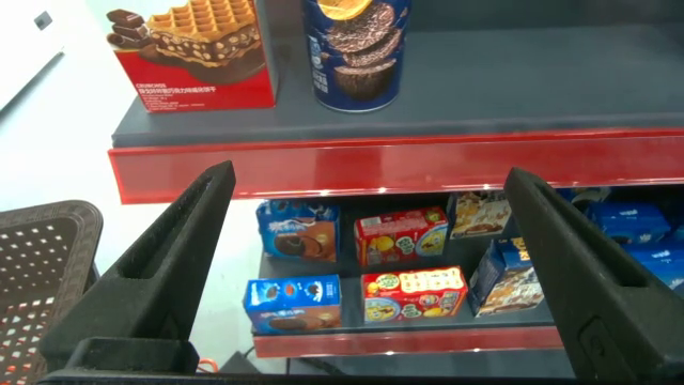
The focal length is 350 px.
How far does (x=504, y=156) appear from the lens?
0.745 feet

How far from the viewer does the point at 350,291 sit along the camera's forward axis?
528 mm

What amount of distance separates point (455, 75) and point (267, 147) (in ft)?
0.492

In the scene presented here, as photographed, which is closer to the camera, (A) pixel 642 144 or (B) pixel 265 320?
(A) pixel 642 144

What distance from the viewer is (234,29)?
19.6 cm

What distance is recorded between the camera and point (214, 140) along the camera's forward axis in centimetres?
22.6

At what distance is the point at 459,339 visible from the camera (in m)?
0.497

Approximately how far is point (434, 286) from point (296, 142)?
0.322 metres

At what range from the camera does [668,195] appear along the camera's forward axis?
49.1cm

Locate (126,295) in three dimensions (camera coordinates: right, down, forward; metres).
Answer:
(-0.046, 0.022, 0.075)

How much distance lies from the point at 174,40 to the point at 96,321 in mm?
180

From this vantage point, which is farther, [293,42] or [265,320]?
[265,320]

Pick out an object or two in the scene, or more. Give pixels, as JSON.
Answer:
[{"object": "mesh basket", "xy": [39, 266]}]

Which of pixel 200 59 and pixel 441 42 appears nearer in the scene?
pixel 200 59

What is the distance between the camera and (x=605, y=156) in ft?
0.749

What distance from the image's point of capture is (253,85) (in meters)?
0.225

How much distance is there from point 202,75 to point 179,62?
1.5 centimetres

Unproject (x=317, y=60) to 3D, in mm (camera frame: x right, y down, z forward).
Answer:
(-15, -84, 214)
